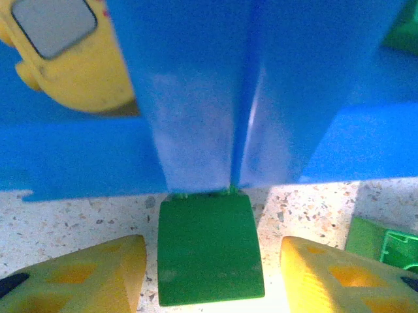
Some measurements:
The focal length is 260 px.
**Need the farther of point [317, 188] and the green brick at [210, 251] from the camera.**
point [317, 188]

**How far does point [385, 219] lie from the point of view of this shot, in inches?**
4.2 in

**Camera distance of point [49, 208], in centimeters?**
10.4 cm

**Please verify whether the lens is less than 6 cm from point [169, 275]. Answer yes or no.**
no

